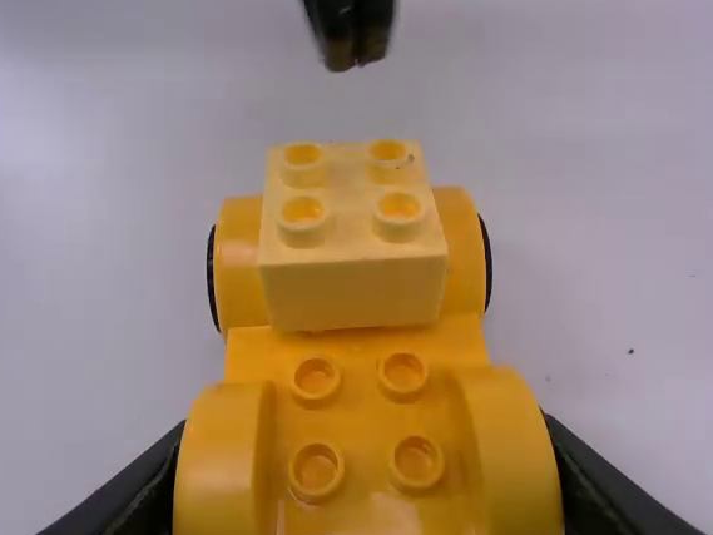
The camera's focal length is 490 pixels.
<question>Give a pixel on a pale yellow brick, and its distance along the optical axis in millimeters.</question>
<answer>(353, 261), 84 millimeters</answer>
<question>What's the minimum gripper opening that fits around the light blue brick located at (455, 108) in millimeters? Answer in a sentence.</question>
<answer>I don't see a light blue brick.</answer>
